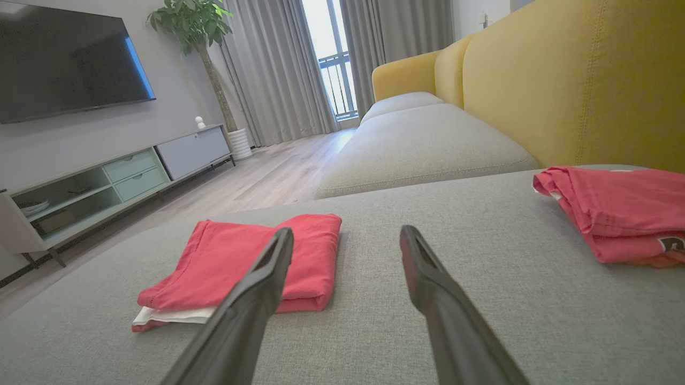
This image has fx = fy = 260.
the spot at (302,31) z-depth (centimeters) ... 334
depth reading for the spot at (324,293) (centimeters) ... 23
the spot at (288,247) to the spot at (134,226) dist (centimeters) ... 237
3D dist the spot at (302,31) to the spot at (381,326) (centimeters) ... 400
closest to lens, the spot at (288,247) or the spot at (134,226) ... spot at (288,247)
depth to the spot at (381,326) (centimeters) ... 21
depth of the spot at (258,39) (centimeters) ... 347
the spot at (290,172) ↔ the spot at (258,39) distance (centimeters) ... 242
